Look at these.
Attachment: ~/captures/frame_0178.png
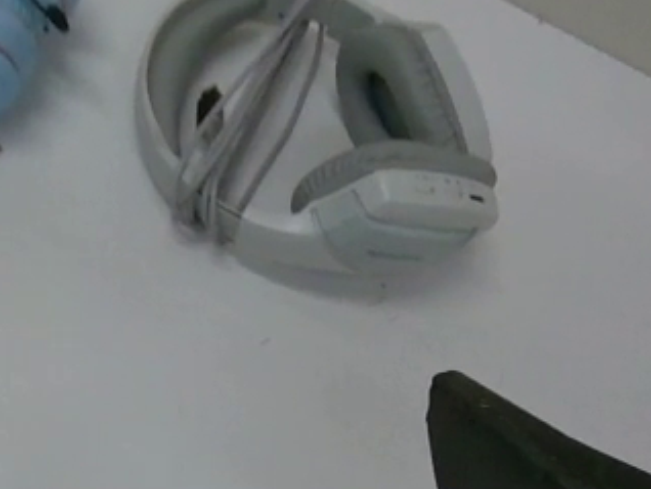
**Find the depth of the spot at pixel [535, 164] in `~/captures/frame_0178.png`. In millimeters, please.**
602 mm

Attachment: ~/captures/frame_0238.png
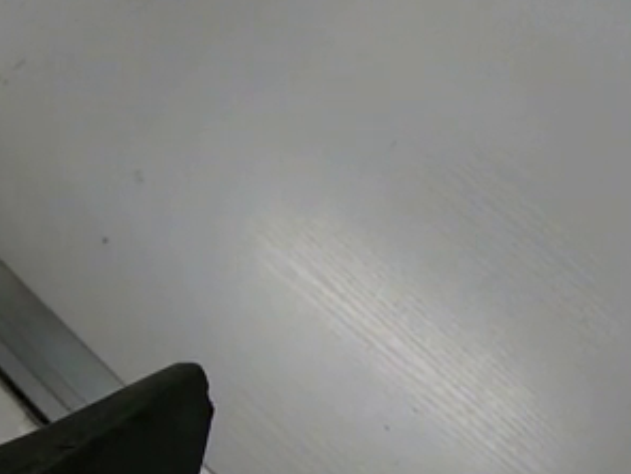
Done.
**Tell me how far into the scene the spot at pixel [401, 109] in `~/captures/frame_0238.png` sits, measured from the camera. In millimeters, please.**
462 mm

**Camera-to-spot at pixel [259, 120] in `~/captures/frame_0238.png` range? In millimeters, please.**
485 mm

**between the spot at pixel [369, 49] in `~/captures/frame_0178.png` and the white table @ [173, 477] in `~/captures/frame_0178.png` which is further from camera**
The spot at pixel [369, 49] in `~/captures/frame_0178.png`

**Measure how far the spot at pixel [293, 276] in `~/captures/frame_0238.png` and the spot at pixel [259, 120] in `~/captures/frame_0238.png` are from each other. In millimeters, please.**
97 mm

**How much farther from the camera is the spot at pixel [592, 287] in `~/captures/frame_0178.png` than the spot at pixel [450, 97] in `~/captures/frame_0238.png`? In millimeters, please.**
116 mm

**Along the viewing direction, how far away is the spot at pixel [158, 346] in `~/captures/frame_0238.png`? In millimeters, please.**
448 mm

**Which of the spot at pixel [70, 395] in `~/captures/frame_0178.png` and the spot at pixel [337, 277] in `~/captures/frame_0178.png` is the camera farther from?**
The spot at pixel [337, 277] in `~/captures/frame_0178.png`

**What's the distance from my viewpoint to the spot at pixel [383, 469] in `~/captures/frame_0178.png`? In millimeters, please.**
461 mm

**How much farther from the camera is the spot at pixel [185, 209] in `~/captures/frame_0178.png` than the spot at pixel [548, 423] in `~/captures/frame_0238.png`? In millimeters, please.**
76 mm

